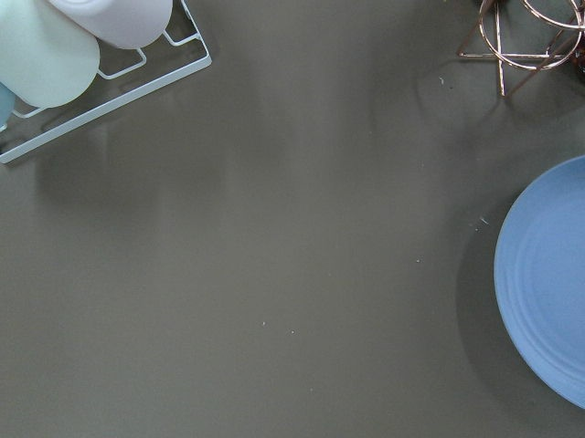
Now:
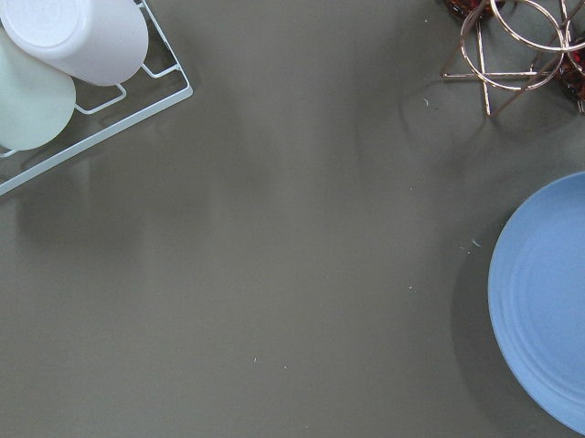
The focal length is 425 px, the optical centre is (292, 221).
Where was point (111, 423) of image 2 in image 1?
[122, 379]
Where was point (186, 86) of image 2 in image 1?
[206, 55]
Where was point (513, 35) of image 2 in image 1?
[532, 12]
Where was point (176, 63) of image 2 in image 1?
[197, 32]
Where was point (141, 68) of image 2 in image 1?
[162, 35]
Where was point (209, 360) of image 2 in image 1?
[219, 323]
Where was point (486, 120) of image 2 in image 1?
[500, 101]
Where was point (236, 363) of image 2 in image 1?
[245, 327]
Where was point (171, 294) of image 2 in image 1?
[184, 258]
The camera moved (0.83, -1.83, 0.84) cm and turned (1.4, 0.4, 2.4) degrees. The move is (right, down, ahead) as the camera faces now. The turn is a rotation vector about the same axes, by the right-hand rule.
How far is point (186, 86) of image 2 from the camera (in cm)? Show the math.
In image 1: (206, 55)
Lens distortion: small
Without the rotation = (206, 55) rotated by (-1.4, -0.4, -2.4) degrees = (197, 70)
Parallax in y = 70 - 86 = -16 px
Pixels from centre = 70 - 221 = -151 px
Depth = (focal length * move down - pixels from centre * move ahead) / parallax = (425 * (-1.83) - (-151) * 0.84) / (-16) = (-777.75 - (-126.84)) / (-16) = -650.91 / (-16) = 40.7 cm
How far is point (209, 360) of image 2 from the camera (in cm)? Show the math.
In image 1: (219, 323)
Lens distortion: small
Without the rotation = (219, 323) rotated by (-1.4, -0.4, -2.4) degrees = (220, 337)
Parallax in y = 337 - 360 = -23 px
Pixels from centre = 337 - 221 = 116 px
Depth = (focal length * move down - pixels from centre * move ahead) / parallax = (425 * (-1.83) - 116 * 0.84) / (-23) = (-777.75 - 97.44) / (-23) = -875.19 / (-23) = 38.1 cm
